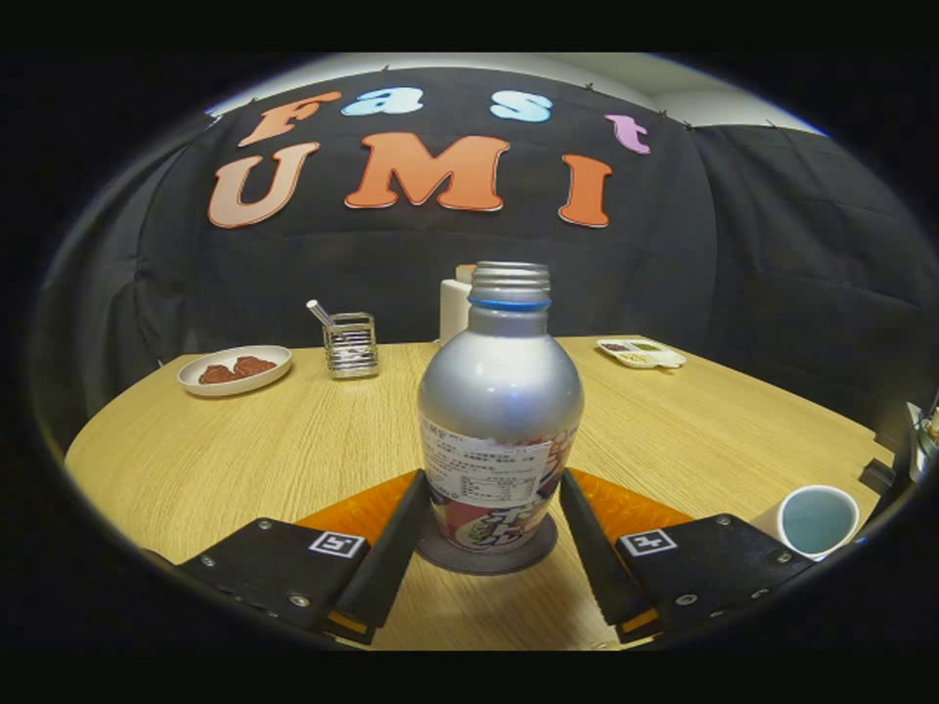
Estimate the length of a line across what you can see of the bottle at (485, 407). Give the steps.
Actual size ≈ 5.8 cm
Edges: (420, 415), (582, 397)
Apparent size = sqrt((582 - 420)^2 + (415 - 397)^2) = 163 px
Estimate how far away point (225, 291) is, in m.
0.509
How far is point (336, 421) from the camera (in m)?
0.300
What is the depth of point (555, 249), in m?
0.635
